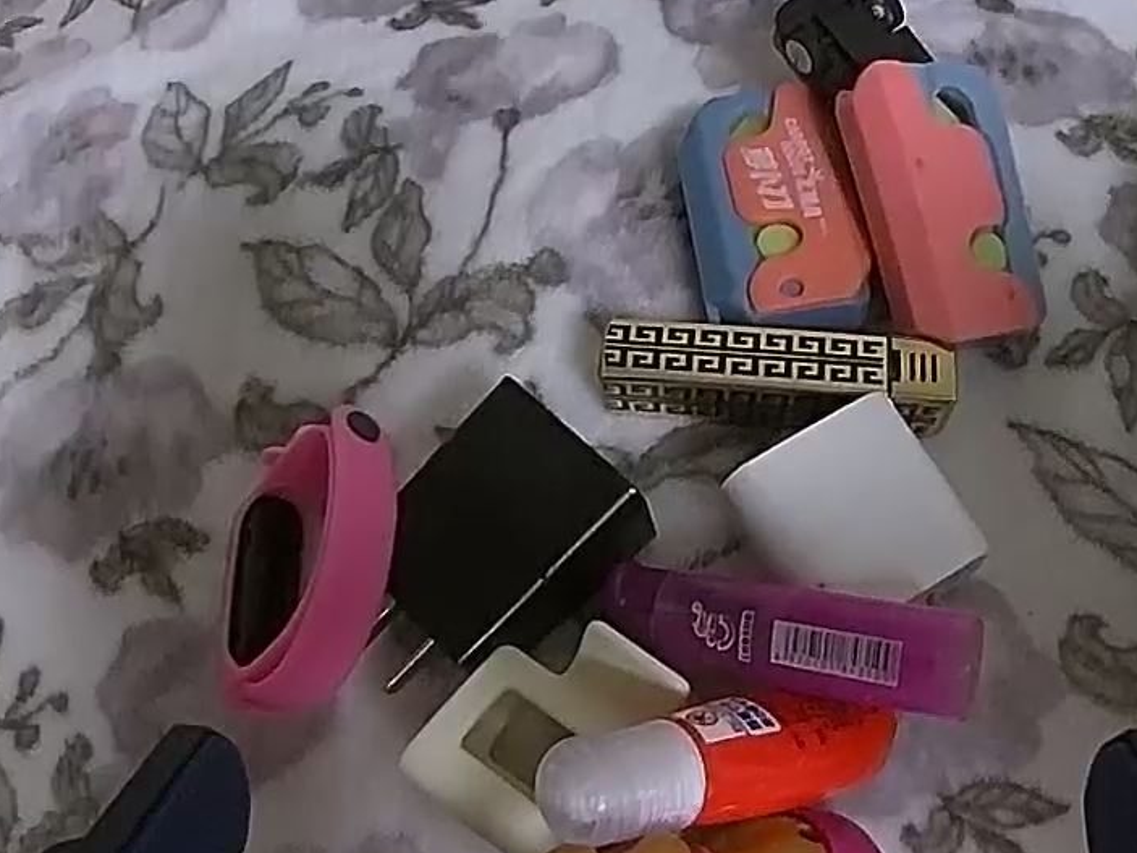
> The matte black plug adapter at (511, 538): which way does the white block at (861, 512) have to move to get there, right or left?
left
> With the matte black plug adapter at (511, 538) as reference, answer right or left: where is the purple tube at (804, 643) in the image?
right
> Please say whether the orange glue stick at (712, 766) appears left or right of the matte black plug adapter at (511, 538) in the photo.
right
> As seen in the frame, should the orange glue stick at (712, 766) be carried up or down to reach the white block at (861, 512)?
up
> I need to know whether the purple tube at (804, 643) is too wide for fingers that open to 30 millimeters. Is it?
no
